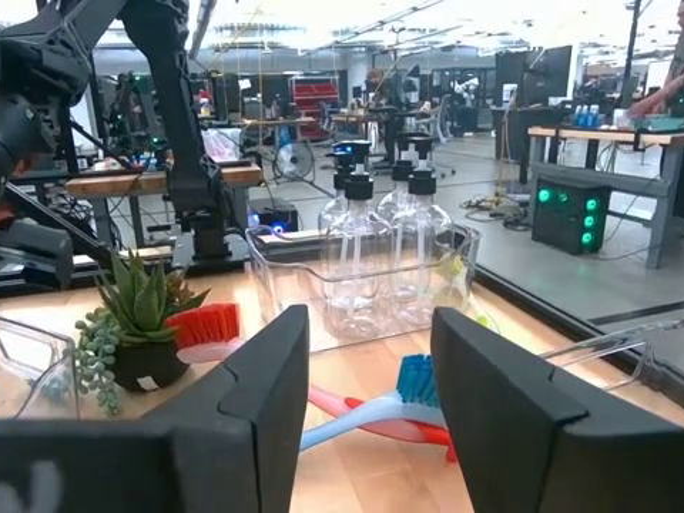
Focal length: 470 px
Is the red-tipped brush @ (207, 335) small enough across to fit a 4 cm opening? Write 1 for yes and 0 for no.
=> 0
Quick one: depth of the red-tipped brush @ (207, 335)? Measure in centimeters. Roughly is fine.
=> Its depth is about 39 cm.
What depth would a depth sensor at the camera report for the blue brush @ (409, 403)? Measure in centimeters. Roughly is fine.
=> The camera is 34 cm from the blue brush @ (409, 403).
